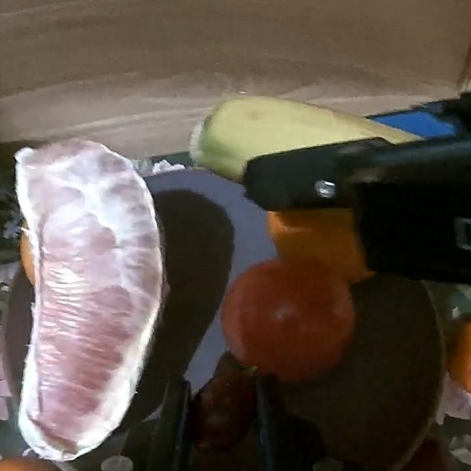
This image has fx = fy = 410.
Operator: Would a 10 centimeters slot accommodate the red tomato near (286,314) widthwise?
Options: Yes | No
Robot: Yes
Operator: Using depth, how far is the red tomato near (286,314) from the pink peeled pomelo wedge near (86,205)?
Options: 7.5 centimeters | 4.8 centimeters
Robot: 7.5 centimeters
